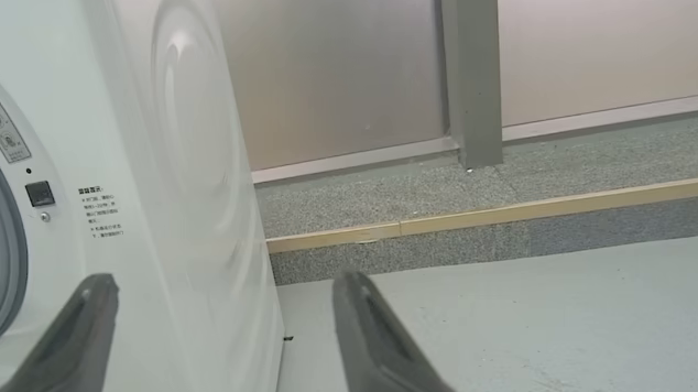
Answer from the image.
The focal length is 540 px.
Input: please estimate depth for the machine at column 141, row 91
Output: Roughly 45.5 cm.
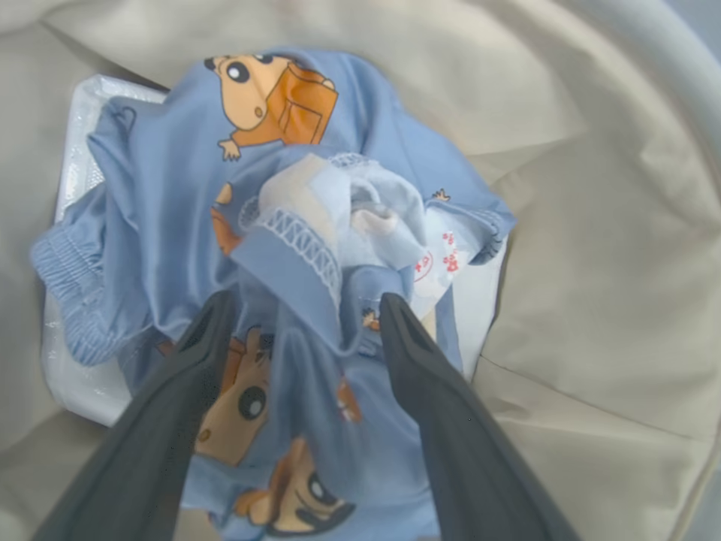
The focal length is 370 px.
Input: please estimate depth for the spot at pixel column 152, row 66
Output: Roughly 14.1 cm.
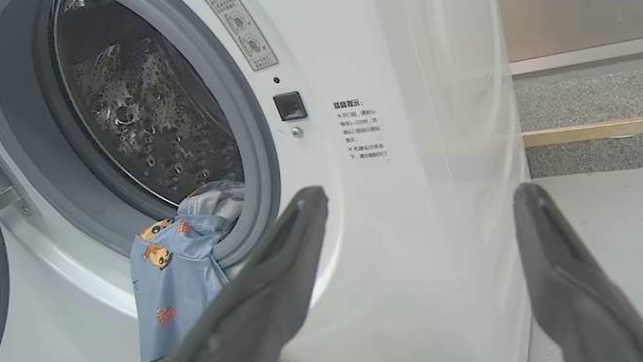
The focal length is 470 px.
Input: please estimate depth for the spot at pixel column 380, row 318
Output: Roughly 44.5 cm.
